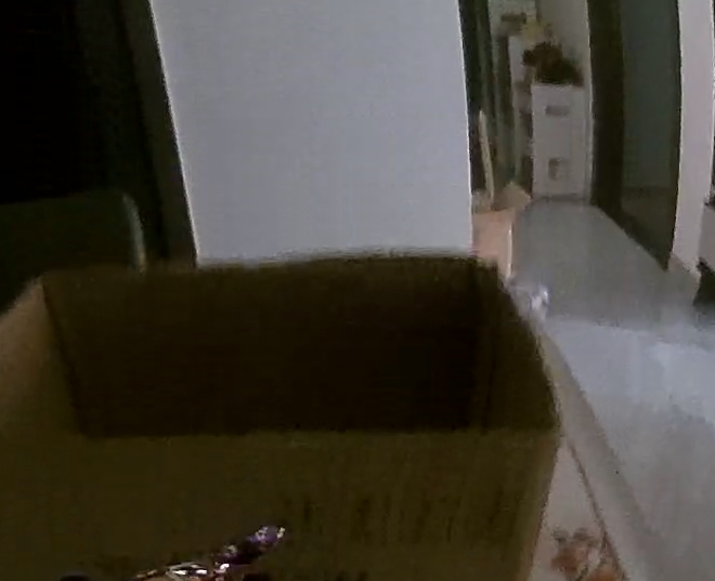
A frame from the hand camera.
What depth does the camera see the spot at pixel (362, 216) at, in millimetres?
1419

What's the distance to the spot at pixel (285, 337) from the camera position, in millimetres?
339

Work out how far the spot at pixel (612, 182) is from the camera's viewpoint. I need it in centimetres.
324.6

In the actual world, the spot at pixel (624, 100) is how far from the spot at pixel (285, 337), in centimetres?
317.2

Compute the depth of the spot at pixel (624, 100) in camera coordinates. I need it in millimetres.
3020

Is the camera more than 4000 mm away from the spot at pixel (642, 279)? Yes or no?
No

